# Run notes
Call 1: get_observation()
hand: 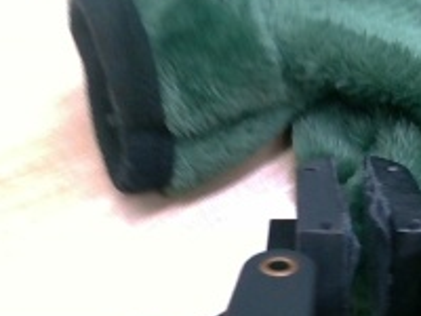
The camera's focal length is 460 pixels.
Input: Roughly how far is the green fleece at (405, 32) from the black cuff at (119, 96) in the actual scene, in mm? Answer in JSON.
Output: {"result_mm": 73}
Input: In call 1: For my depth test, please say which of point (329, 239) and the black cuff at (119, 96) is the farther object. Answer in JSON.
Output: {"result": "black cuff at (119, 96)"}
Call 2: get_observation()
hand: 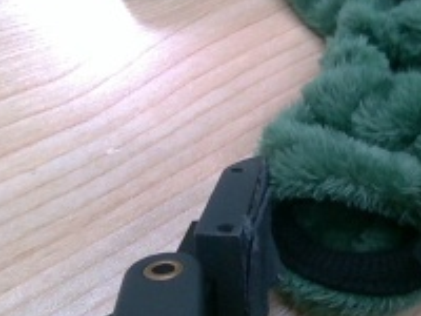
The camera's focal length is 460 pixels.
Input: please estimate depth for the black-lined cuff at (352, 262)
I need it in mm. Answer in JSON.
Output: {"result_mm": 92}
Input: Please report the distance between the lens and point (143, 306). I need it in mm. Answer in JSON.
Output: {"result_mm": 63}
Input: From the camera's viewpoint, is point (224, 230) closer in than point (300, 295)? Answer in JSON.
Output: {"result": true}
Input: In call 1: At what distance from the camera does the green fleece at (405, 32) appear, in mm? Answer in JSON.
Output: {"result_mm": 114}
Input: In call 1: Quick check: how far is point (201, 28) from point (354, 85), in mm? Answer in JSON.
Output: {"result_mm": 38}
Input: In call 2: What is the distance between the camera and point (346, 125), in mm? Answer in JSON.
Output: {"result_mm": 107}
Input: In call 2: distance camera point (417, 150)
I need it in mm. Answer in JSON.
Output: {"result_mm": 98}
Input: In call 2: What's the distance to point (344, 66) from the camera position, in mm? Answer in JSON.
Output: {"result_mm": 114}
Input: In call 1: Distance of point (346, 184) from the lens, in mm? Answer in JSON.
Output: {"result_mm": 100}
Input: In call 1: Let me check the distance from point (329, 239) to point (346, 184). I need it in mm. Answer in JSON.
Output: {"result_mm": 29}
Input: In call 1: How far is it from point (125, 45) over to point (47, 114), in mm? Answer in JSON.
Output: {"result_mm": 42}
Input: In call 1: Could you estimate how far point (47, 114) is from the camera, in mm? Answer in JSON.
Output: {"result_mm": 136}
